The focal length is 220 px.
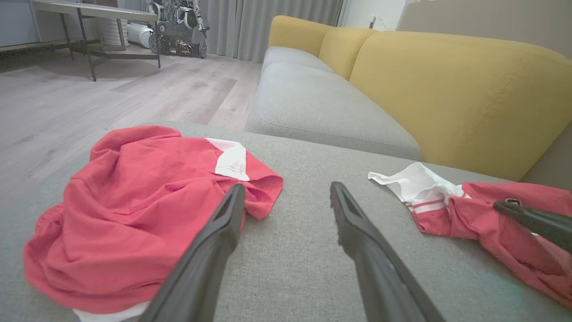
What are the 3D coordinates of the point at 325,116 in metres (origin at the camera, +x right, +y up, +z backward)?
(0.122, 0.168, -0.668)

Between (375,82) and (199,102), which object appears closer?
(375,82)

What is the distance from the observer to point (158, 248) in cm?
15.4

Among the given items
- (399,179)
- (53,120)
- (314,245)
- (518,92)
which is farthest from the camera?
(53,120)

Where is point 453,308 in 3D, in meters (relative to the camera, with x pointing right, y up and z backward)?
(0.158, -0.130, -0.198)

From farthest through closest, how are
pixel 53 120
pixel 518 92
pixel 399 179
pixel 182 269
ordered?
pixel 53 120, pixel 518 92, pixel 399 179, pixel 182 269

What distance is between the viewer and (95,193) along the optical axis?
0.182 metres

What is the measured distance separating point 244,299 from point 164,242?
0.257 feet

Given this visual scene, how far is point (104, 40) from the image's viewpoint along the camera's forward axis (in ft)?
8.156

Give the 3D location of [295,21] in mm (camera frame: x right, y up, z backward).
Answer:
(104, 1719, -2472)

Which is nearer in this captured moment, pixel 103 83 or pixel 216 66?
pixel 103 83

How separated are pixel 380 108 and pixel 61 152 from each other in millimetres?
1337

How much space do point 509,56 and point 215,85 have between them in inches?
75.09

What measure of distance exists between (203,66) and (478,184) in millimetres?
2750

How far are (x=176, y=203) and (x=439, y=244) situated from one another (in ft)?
0.968

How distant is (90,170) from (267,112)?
507 mm

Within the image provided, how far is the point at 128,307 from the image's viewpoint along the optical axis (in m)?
0.149

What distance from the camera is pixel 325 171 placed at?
13.70 inches

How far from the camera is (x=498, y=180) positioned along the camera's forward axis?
0.514 m

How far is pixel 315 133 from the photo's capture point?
0.619 meters

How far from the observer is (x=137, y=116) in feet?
3.919

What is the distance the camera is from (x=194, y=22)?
2730 mm

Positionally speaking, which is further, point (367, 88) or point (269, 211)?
point (367, 88)
